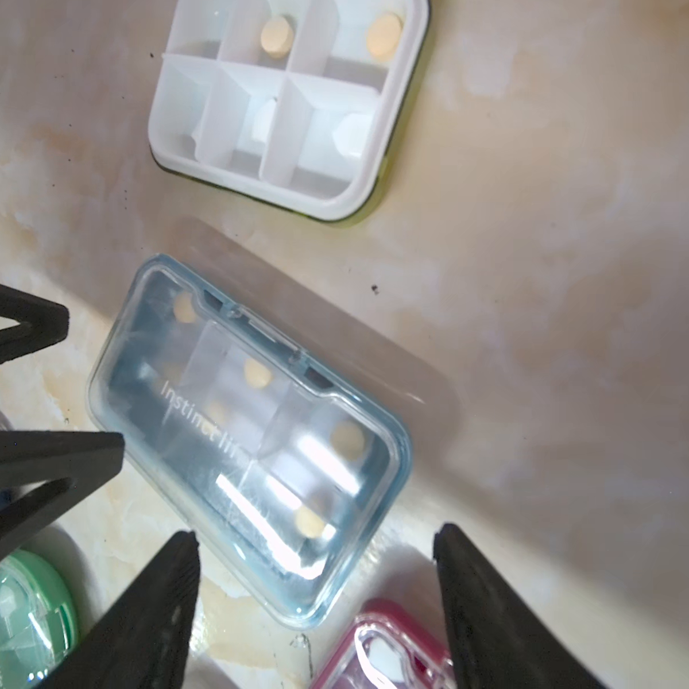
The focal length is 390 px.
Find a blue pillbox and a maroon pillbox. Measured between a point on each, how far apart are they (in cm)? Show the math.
Blue pillbox: pixel (250, 441), depth ≈ 14.8 cm
Maroon pillbox: pixel (380, 650), depth ≈ 11.1 cm
Offset across the image ≈ 6.5 cm
Depth offset = 14.8 − 11.1 = 3.7 cm
Straight-line distance = √(offset across the image² + depth offset²) = √(6.5² + 3.7²) = 7.5 cm
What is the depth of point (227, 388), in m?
0.152
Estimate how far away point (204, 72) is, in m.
0.139
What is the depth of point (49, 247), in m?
0.200
